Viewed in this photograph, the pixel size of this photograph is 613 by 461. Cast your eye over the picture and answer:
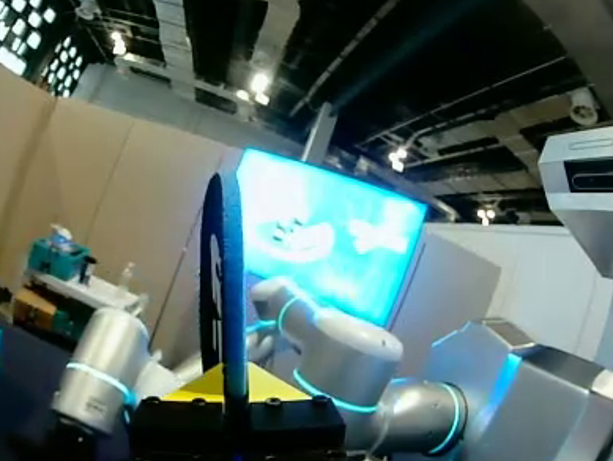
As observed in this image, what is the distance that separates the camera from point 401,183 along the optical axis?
795.4 cm

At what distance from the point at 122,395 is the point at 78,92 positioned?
8.316 metres

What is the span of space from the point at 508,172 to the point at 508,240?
436.0 centimetres

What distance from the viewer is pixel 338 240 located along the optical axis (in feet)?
5.585

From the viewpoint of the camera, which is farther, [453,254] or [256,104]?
[256,104]

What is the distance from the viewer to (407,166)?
762.3cm

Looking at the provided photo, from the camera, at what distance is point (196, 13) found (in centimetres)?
455.3

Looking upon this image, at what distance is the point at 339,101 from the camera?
5.778 meters

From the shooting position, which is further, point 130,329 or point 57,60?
point 57,60

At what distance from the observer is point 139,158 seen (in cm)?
218.4

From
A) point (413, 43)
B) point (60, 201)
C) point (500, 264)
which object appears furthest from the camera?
point (413, 43)

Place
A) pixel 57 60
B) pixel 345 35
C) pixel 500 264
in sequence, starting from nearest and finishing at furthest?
pixel 500 264
pixel 345 35
pixel 57 60

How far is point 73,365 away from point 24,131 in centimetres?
269.3

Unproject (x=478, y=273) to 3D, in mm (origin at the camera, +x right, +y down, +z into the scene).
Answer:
(1441, 340, 2490)

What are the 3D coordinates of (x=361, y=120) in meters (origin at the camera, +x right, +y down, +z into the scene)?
(1.192, -2.221, 6.549)

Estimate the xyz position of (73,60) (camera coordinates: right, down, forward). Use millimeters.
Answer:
(-4887, -3851, 5284)

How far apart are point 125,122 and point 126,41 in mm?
5251

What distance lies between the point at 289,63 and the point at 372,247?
5002 millimetres

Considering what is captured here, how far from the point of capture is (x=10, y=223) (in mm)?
1968

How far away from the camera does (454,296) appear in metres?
2.464

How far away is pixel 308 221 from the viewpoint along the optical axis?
1.736 m

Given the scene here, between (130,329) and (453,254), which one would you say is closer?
(130,329)

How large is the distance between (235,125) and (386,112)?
329.7 cm
